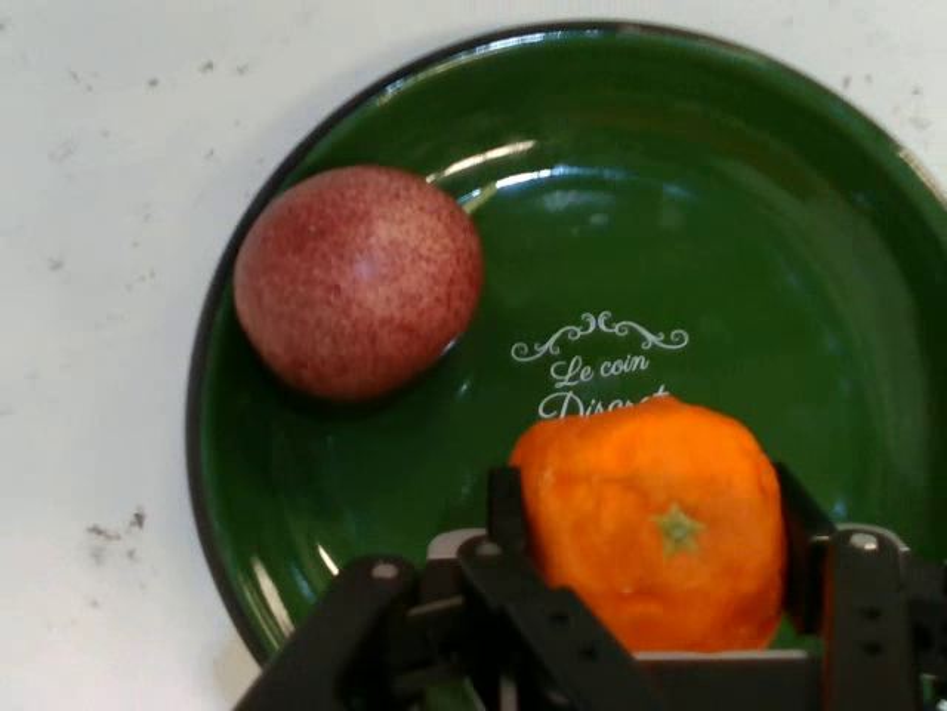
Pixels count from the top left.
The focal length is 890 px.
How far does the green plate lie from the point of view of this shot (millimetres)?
284 mm
